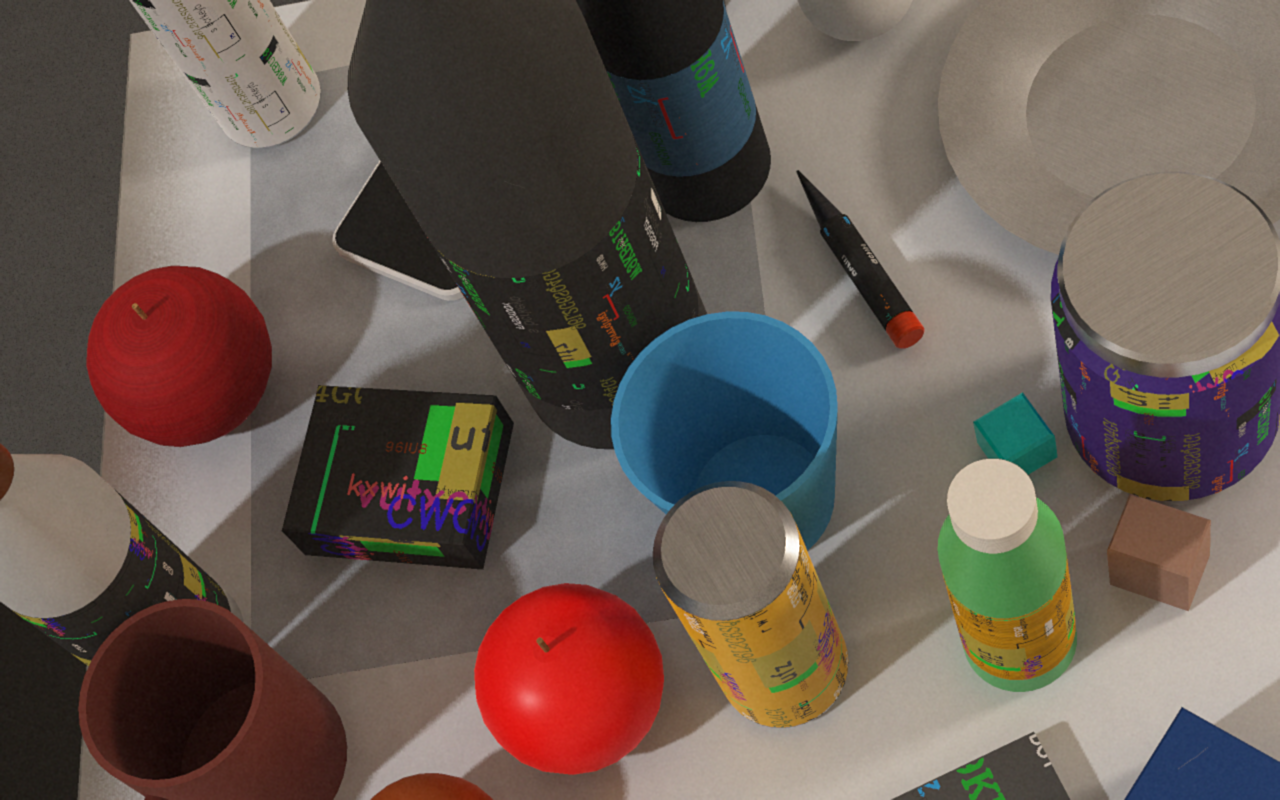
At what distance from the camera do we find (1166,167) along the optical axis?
93.6 centimetres

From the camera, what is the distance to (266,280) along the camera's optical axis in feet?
3.350

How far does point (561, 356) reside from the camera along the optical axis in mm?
862

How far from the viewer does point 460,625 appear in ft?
3.018

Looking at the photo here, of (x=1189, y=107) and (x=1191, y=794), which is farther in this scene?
(x=1189, y=107)

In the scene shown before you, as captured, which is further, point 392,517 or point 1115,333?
point 392,517

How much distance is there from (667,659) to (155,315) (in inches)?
10.51

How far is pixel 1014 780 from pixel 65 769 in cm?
94.3

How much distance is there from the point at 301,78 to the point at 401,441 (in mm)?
209

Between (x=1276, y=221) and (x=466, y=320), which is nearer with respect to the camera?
(x=1276, y=221)

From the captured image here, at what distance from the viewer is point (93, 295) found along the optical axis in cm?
220.7

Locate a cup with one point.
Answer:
[731, 415]

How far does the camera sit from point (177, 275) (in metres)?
0.949

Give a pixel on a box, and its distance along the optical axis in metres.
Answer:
(399, 476), 0.924 metres

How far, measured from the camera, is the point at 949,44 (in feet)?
3.259

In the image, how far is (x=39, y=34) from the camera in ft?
7.808

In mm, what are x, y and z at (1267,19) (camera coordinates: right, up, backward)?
(276, 167, -948)

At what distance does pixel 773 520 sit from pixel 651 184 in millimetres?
155

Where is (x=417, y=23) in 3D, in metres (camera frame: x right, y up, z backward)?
(-0.073, 0.123, -0.706)
